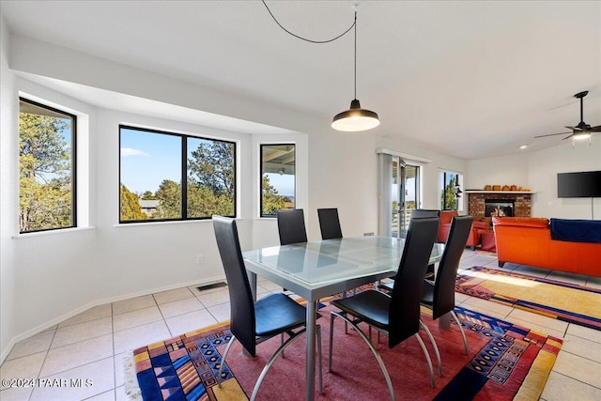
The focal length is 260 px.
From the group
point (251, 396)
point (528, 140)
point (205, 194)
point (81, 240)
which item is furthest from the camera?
point (528, 140)

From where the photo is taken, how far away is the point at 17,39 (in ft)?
6.76

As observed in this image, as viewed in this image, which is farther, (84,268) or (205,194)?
(205,194)

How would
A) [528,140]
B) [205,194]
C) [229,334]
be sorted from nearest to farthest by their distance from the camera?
[229,334]
[205,194]
[528,140]

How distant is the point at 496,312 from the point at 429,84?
2809 mm

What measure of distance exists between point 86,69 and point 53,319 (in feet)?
7.78

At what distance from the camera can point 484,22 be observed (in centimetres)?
225

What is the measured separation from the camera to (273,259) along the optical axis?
202 cm

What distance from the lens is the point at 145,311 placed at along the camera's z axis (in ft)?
9.03

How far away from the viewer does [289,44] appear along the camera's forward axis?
2.38 meters

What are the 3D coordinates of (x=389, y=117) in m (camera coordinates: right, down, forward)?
(1.48, -1.38, 4.30)

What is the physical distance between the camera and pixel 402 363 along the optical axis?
1898 mm

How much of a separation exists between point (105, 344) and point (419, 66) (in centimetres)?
405

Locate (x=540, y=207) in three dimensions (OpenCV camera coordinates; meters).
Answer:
(7.12, 0.20, 7.64)

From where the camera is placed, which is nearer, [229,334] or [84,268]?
[229,334]

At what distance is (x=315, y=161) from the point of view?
4105 mm

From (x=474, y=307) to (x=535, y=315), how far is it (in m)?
0.56

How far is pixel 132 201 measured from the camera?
10.8 feet

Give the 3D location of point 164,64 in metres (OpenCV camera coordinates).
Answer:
(-1.33, -1.33, 2.52)

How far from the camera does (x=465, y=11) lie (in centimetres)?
210

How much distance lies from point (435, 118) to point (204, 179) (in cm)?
407

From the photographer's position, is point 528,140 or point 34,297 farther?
point 528,140

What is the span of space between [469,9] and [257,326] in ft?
9.39
